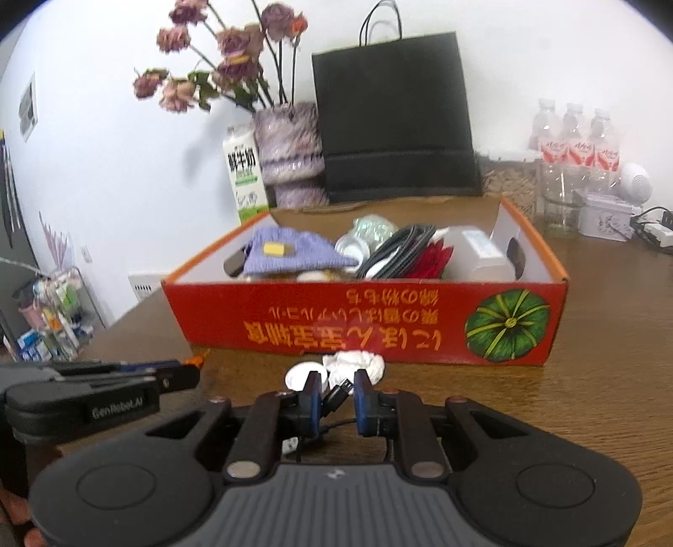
[request] Say the depth of the spot at pixel (518, 231).
[reply] About 268 mm
[request] What's nearer the camera in this picture, the spot at pixel (399, 49) or the spot at pixel (200, 200)?
[reply] The spot at pixel (399, 49)
[request] Depth estimate for the spot at pixel (250, 365), please.
[reply] About 256 mm
[request] I want to know how far the spot at pixel (250, 365) is from the spot at pixel (518, 231).
[reply] About 283 mm
[request] Depth-wise, which is further back, the spot at pixel (453, 405) or the spot at pixel (357, 118)?
[reply] The spot at pixel (357, 118)
[request] distance camera the spot at pixel (341, 36)
[reply] About 456 mm
